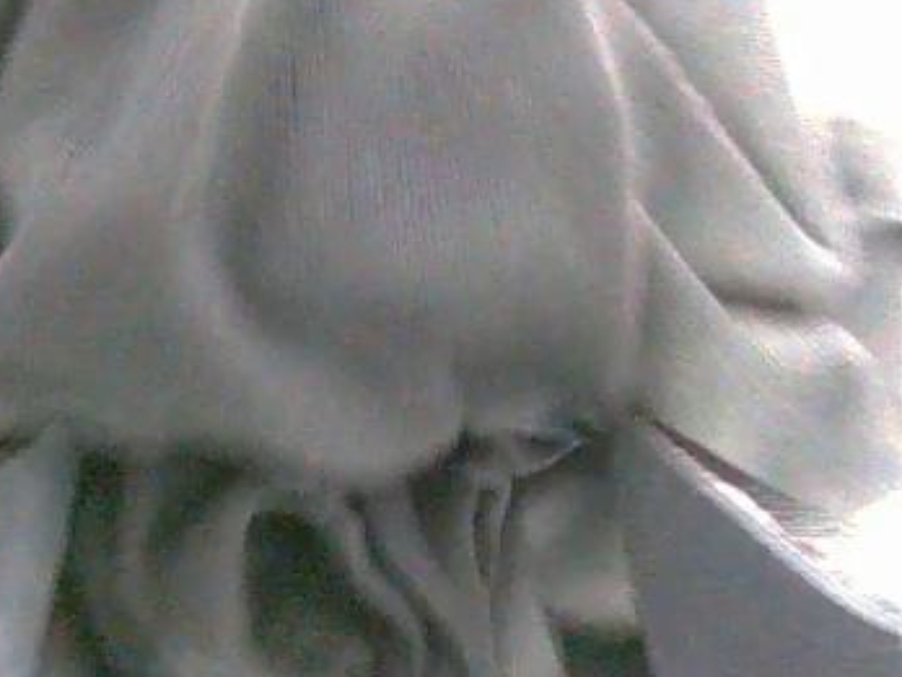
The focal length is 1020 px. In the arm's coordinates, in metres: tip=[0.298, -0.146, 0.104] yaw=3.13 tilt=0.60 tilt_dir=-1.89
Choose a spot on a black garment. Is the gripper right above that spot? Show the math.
Black garment: at (221, 81)
Where the gripper would land: (339, 436)
Offset right in the picture ≈ -0.017 m
Offset up in the picture ≈ 0.054 m
Picture right, in the arm's axes = (cos(yaw), sin(yaw)) = (cos(3.13), sin(3.13)) = (-1.000, 0.012)
Picture up, in the arm's axes = (-sin(yaw), cos(yaw)) = (-0.012, -1.000)
Move = offset right × picture right + offset up × picture up = -0.017 × (-1.000, 0.012) + 0.054 × (-0.012, -1.000) = (0.016, -0.054) m
New position = tip + move = (0.298, -0.146) + (0.016, -0.054) = (0.314, -0.200) m
Length of the move = √(0.016² + (-0.054)²) = 0.056 m
Lined up (within 0.02 m)? 0.056 ≥ 0.02, so no
